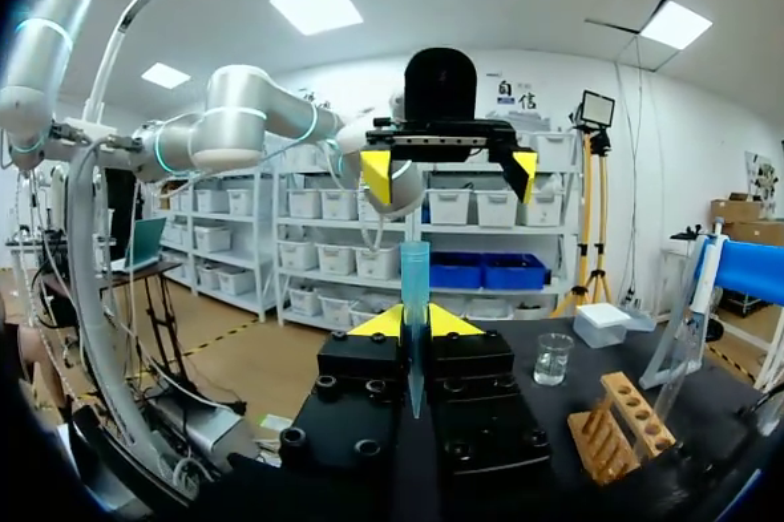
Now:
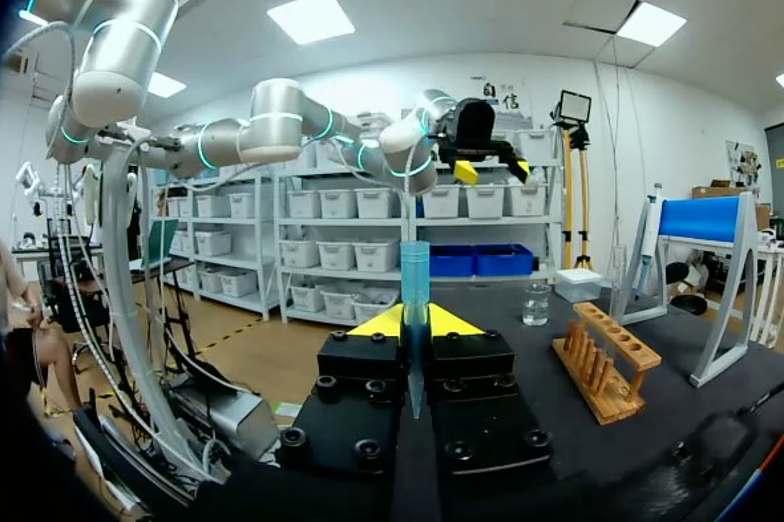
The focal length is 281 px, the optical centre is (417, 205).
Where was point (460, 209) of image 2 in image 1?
[469, 215]
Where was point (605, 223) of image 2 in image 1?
[621, 235]
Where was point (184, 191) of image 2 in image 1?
[184, 185]
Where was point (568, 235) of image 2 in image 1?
[584, 249]
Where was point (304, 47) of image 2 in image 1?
[310, 37]
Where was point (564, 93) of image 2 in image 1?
[586, 94]
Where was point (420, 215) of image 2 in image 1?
[426, 221]
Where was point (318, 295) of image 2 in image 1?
[315, 299]
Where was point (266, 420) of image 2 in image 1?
[244, 439]
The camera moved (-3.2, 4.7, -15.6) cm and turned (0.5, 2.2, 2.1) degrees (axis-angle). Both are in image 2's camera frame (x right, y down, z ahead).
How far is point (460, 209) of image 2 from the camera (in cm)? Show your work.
In image 1: (469, 215)
Lens distortion: small
Corrected for the turn = (469, 215) rotated by (-0.5, -2.2, -2.1) degrees = (458, 216)
Disparity in y = 216 − 209 = 7 px, too small to triangulate
Depth by eye ≈ 207.8 cm
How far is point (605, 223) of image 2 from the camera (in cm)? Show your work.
In image 1: (621, 235)
Lens distortion: too large to triangulate
Depth by eye ≈ 230.8 cm
